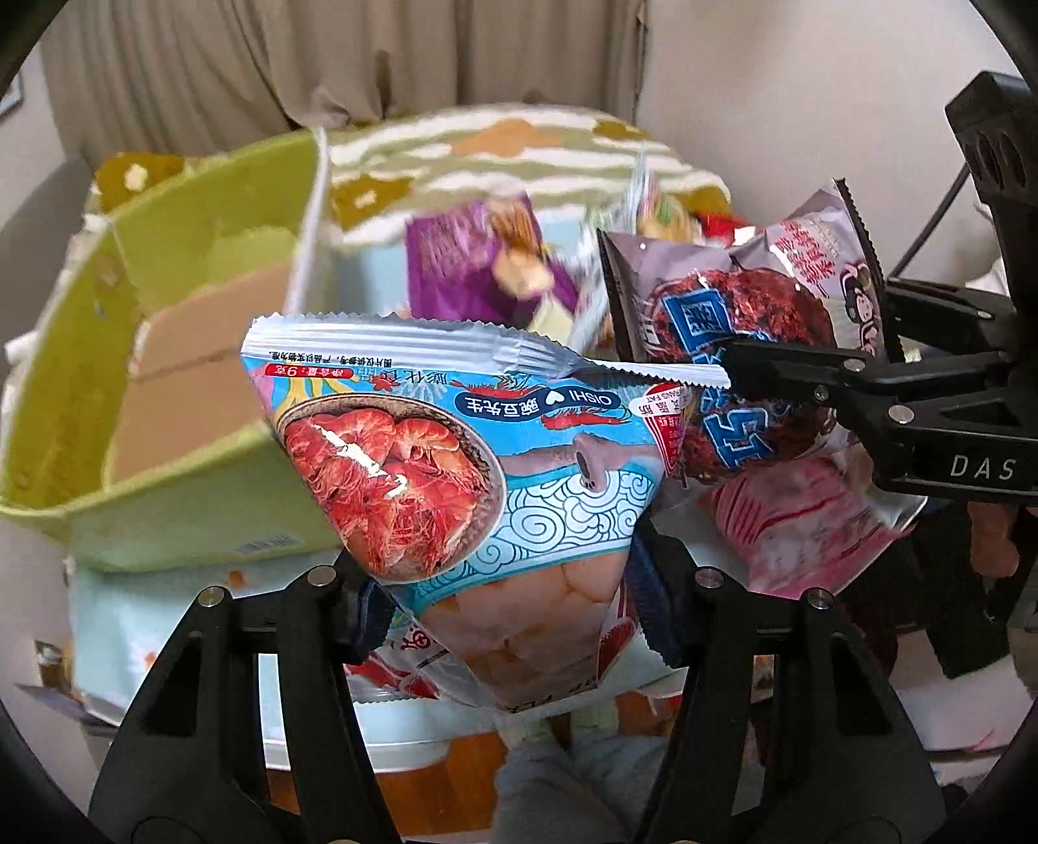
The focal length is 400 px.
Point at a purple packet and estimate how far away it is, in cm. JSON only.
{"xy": [477, 261], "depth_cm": 23.8}
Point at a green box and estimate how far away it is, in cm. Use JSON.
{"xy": [228, 502], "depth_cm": 12.4}
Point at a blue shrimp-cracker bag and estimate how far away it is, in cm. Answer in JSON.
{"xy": [488, 470], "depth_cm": 7.2}
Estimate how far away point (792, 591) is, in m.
0.135
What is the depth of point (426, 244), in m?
0.257
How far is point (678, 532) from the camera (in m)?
0.207
